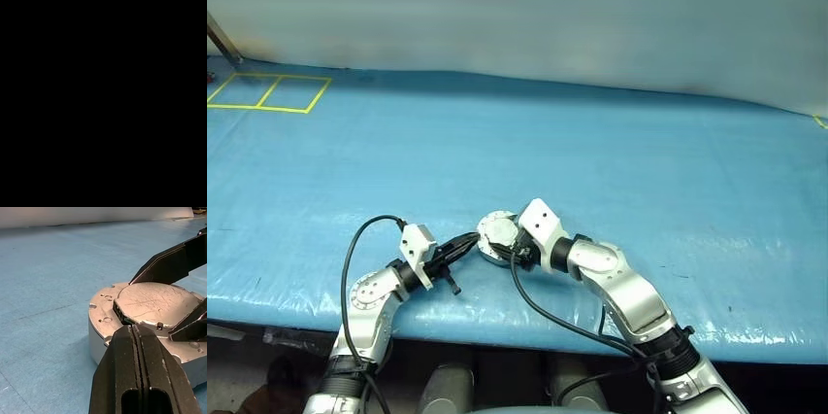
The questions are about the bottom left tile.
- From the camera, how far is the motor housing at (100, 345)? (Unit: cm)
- Estimated at 11.5cm.
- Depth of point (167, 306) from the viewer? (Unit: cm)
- Roughly 12.1cm from the viewpoint.
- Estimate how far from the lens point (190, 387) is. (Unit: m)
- I'd estimate 0.061m.
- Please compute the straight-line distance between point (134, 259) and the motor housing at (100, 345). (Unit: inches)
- ~10.7in
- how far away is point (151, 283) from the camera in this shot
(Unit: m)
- I'd say 0.149m.
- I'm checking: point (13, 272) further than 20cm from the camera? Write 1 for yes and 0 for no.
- 1
